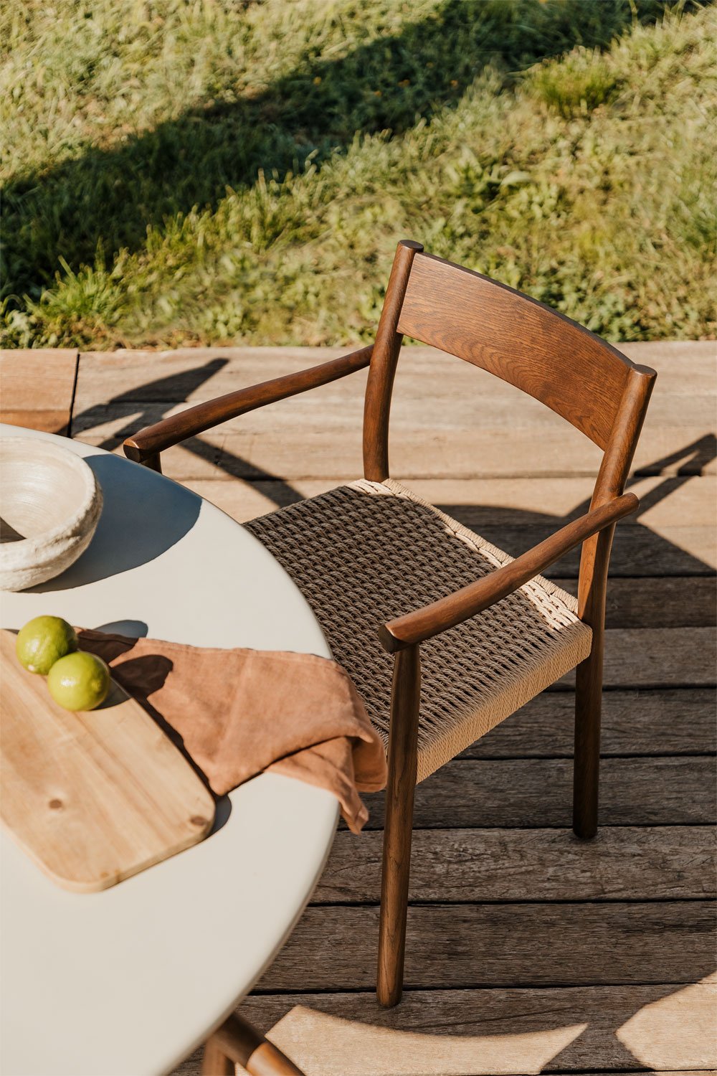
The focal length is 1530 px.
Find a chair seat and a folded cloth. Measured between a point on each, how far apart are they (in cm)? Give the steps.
Chair seat: at (403, 576), depth ≈ 195.5 cm
Folded cloth: at (255, 714), depth ≈ 146.1 cm
Offset in the image plane ≈ 19.7 cm
Depth offset = 195.5 - 146.1 = 49.4 cm
Total distance = √(offset in the image plane² + depth offset²) = √(19.7² + 49.4²) = 53.2 cm
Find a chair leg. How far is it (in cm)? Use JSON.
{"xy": [399, 824], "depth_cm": 175.6}
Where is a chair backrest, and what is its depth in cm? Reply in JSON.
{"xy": [518, 363], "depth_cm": 190.6}
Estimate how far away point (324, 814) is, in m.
1.405
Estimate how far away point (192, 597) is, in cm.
157.6
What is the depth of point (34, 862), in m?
1.356
